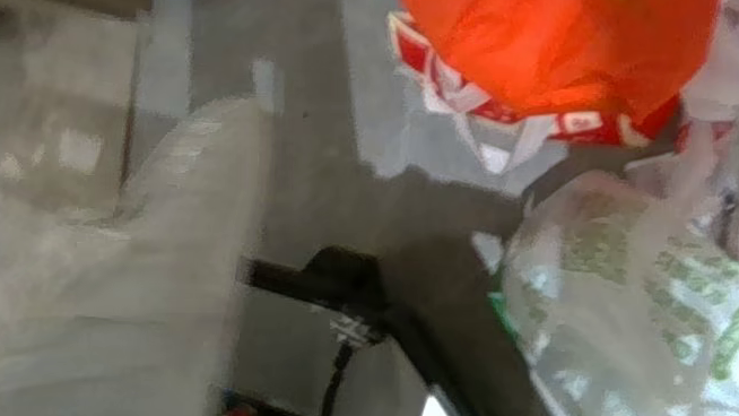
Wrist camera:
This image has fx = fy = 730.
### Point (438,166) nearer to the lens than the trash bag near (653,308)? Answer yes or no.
no

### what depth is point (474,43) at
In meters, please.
0.525

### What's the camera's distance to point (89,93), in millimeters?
1016

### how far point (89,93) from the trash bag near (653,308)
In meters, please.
0.775

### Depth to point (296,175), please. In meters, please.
0.915

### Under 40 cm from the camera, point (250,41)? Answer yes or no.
no

